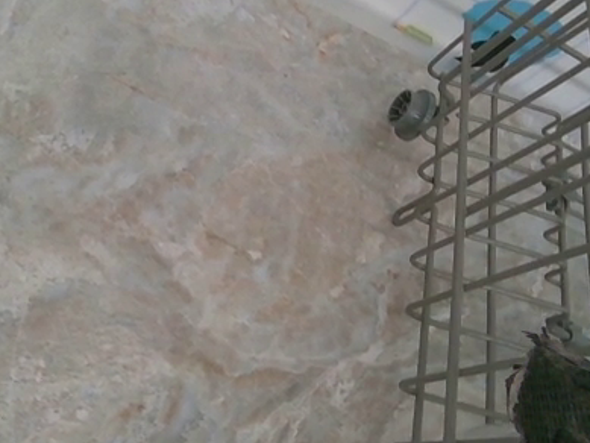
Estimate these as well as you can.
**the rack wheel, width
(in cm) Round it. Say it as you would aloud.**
three centimetres

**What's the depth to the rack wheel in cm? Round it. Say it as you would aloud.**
thirty-eight centimetres

